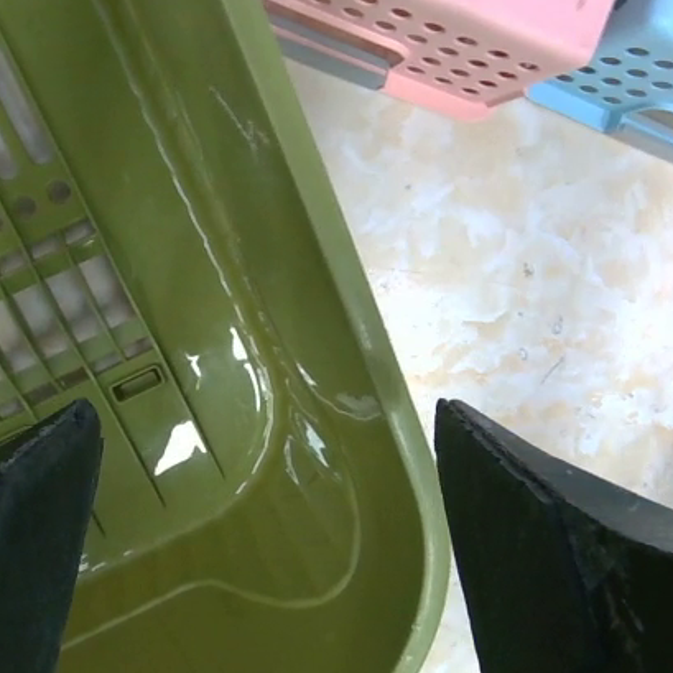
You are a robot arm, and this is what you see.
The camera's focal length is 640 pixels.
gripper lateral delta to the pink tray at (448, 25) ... 6.7 centimetres to the right
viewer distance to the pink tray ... 24.1 centimetres
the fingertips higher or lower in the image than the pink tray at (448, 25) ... lower
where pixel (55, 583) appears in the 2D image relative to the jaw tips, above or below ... below
